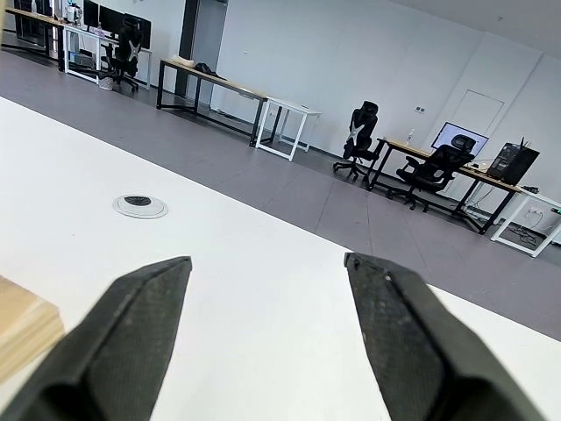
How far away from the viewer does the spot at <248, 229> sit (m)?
0.373 m
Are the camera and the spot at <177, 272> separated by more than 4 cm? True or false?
true
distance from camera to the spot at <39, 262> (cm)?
23.0 cm
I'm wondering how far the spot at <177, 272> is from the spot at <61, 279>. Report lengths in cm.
20.0 cm
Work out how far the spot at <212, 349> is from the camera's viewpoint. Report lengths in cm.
20.5 cm
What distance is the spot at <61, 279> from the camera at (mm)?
222 mm
